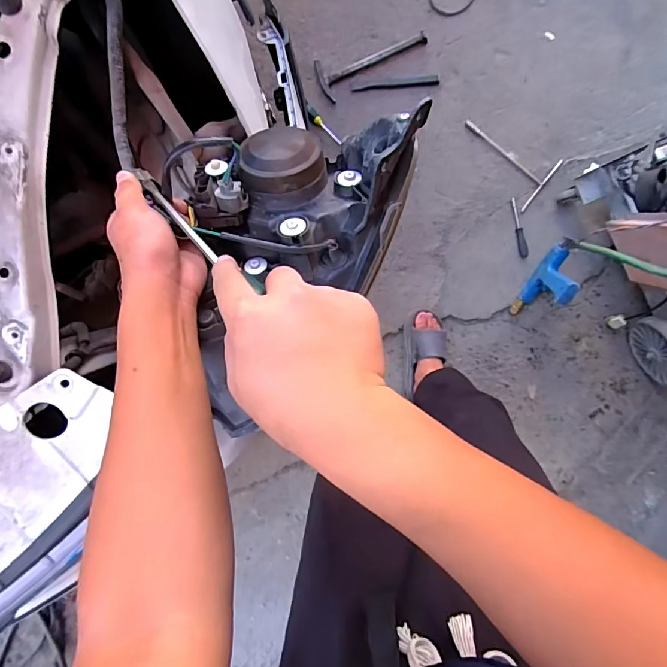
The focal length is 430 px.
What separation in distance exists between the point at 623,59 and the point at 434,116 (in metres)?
0.562

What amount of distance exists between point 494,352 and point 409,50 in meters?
0.884

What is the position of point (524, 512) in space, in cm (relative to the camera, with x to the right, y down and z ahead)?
(9.4, 8.8, 21.1)

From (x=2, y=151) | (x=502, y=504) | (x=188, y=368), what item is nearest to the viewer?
(x=502, y=504)

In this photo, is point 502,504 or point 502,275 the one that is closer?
point 502,504

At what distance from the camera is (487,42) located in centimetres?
118.6

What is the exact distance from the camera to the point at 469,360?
1236 mm

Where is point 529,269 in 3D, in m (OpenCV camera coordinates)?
(0.553, -0.182, 1.216)

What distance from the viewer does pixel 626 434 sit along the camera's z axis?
1230 millimetres

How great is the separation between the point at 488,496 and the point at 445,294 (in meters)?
1.068

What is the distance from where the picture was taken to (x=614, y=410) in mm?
1223

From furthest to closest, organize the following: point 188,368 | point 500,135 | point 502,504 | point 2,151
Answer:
1. point 500,135
2. point 2,151
3. point 188,368
4. point 502,504

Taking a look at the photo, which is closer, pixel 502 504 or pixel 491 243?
pixel 502 504

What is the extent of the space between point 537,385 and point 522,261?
0.356 m

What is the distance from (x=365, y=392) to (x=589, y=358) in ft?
4.021

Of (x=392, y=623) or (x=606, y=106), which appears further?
(x=606, y=106)

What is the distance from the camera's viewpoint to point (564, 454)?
1.228 meters

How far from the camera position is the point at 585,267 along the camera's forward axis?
4.050 ft

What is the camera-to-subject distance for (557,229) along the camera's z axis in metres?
1.231

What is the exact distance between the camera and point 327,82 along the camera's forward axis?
1193 mm

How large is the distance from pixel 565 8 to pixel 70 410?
152.1cm

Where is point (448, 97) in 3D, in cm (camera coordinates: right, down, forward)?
(32.0, -66.0, 120.4)

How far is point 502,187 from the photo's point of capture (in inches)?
48.17
